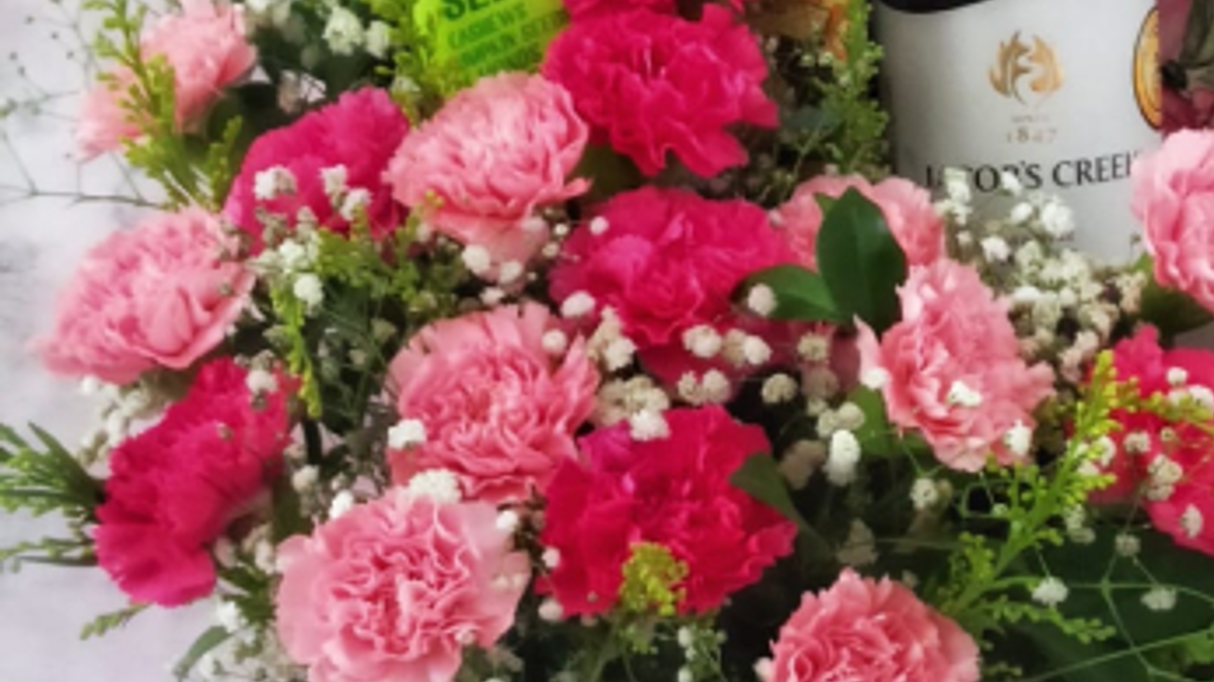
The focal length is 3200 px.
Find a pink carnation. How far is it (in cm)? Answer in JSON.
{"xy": [662, 512], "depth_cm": 70.1}
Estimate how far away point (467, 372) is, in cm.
72.9
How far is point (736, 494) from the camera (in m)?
0.71
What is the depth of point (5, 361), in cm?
110.5
